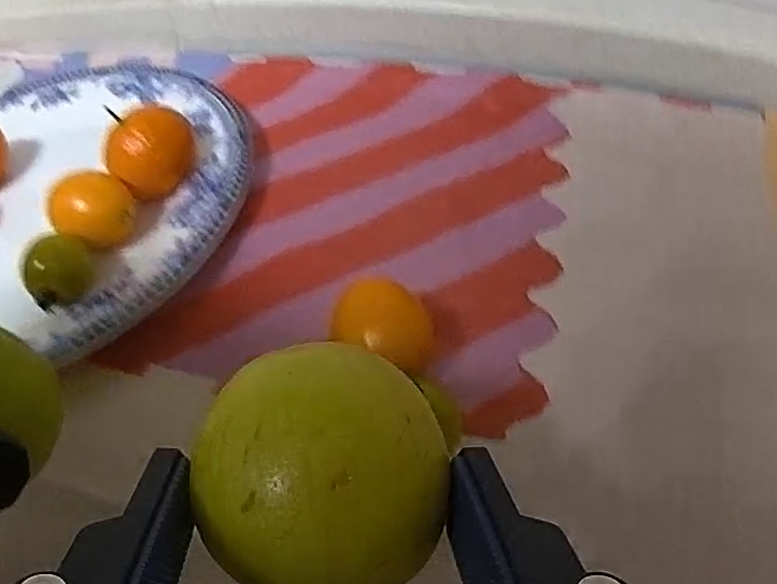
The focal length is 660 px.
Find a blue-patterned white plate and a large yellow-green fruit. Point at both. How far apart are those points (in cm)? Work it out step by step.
Blue-patterned white plate: pixel (55, 119), depth ≈ 33.5 cm
Large yellow-green fruit: pixel (319, 464), depth ≈ 9.8 cm
Offset in the image plane ≈ 18.6 cm
Depth offset = 33.5 - 9.8 = 23.7 cm
Distance = √(offset in the image plane² + depth offset²) = √(18.6² + 23.7²) = 30.1 cm
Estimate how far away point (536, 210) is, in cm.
24.9
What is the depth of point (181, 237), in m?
0.247
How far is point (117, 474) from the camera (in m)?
0.193
